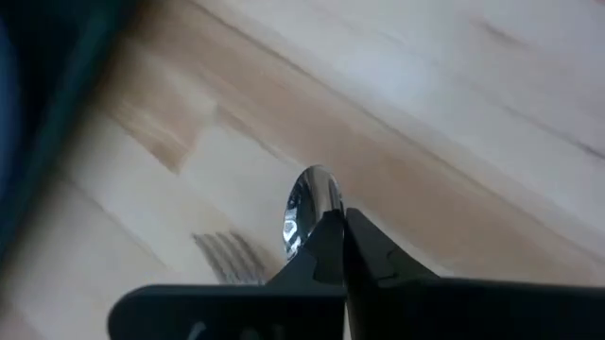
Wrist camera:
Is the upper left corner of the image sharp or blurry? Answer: The upper left corner is blurry.
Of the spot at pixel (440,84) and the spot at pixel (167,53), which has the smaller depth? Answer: the spot at pixel (440,84)
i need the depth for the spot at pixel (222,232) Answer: approximately 0.165 m
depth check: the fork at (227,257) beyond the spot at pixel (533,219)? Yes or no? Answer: yes
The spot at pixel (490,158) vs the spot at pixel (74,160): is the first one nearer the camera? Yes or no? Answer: yes
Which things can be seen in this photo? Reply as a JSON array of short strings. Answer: ["spoon", "fork", "black gripper", "wooden surface", "dark green object at the left edge"]
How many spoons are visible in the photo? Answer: There is one spoon visible.
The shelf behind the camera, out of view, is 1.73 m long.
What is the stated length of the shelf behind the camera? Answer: The shelf is stated to be 1.73 m long.
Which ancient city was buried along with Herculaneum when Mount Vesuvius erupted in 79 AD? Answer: Pompeii was buried along with Herculaneum in that eruption.
